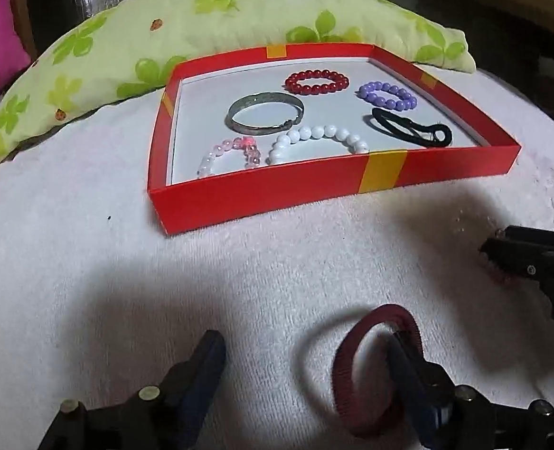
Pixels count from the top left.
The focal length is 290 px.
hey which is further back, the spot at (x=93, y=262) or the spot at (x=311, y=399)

The spot at (x=93, y=262).

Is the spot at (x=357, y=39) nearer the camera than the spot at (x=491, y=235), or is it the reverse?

The spot at (x=491, y=235).

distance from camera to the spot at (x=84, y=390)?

3.9 inches.

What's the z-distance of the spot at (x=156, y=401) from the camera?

2.6 inches.

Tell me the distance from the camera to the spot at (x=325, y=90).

10.1 inches.

